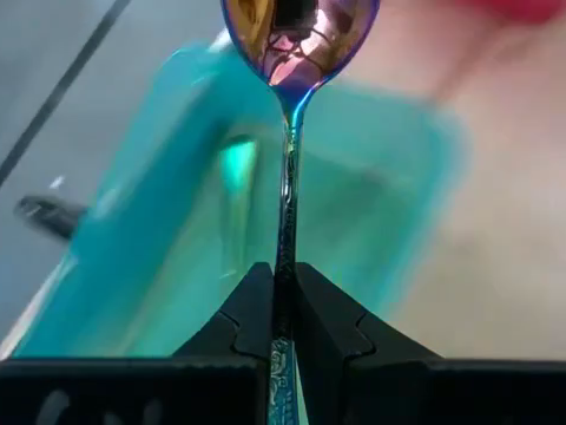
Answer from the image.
### Where along the depth axis is the green-iridescent spoon seen at 294,71, counting from the camera? Answer in a sentence.
Relative to the camera, the green-iridescent spoon seen at 294,71 sits at a depth of 3.5 inches.

### How far does the spot at pixel 383,74 lie from the point of view of this shot? Tell me briefly.
The depth of the spot at pixel 383,74 is 8.2 inches.

### Between the spot at pixel 383,74 and the spot at pixel 439,73, what's the distance? Answer in a sentence.
The Euclidean distance from the spot at pixel 383,74 to the spot at pixel 439,73 measures 1.1 inches.

### Is the spot at pixel 501,106 at less than 3.5 inches from the camera? Write 1 for yes and 0 for no.
0

### delta depth the spot at pixel 27,59 vs the spot at pixel 538,97? Answer in a sentence.
In this image, the spot at pixel 27,59 is behind the spot at pixel 538,97 by roughly 53.8 inches.

### The spot at pixel 448,168 closer than 10 inches to the lens? Write 1 for yes and 0 for no.
1

